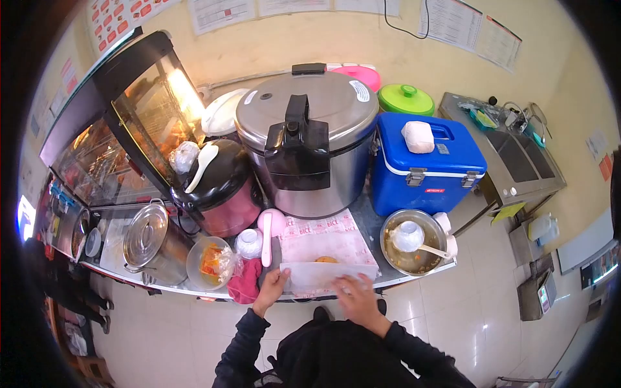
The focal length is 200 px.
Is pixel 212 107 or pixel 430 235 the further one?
pixel 212 107

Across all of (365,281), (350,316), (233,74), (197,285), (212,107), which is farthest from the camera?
(233,74)

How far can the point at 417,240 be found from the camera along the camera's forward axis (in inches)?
21.00

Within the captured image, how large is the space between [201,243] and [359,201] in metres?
0.56

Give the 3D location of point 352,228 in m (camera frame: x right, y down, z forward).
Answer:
(0.088, 0.110, 0.633)

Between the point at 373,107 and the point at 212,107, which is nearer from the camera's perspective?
the point at 373,107

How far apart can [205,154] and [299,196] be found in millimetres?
303

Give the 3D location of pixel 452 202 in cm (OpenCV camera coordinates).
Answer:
(41.5, 2.6, 55.3)

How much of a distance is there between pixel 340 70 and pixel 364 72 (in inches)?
3.84

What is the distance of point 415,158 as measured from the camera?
449mm

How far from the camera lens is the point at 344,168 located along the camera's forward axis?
557mm

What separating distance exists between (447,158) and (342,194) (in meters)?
0.34

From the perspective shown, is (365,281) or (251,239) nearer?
(365,281)

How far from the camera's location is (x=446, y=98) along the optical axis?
0.99 metres

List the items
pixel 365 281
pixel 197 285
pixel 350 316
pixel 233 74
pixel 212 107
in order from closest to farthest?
pixel 350 316 < pixel 365 281 < pixel 197 285 < pixel 212 107 < pixel 233 74

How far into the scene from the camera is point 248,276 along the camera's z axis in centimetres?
47.9

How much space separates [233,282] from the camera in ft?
1.57

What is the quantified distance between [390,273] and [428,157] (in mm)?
353

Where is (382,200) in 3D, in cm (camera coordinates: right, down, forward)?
(17.2, 2.0, 57.9)

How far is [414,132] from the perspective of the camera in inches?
16.23

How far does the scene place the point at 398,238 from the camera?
55.4cm

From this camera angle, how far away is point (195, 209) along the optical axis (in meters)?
0.45

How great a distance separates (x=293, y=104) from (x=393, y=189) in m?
0.34
